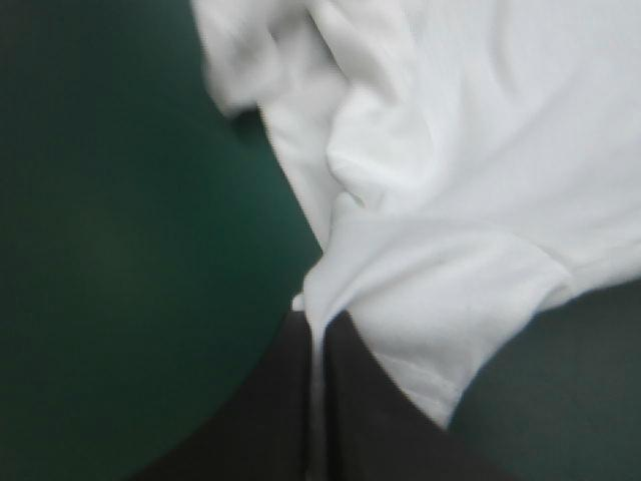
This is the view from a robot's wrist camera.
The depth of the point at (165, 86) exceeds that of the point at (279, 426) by 28.2 cm.
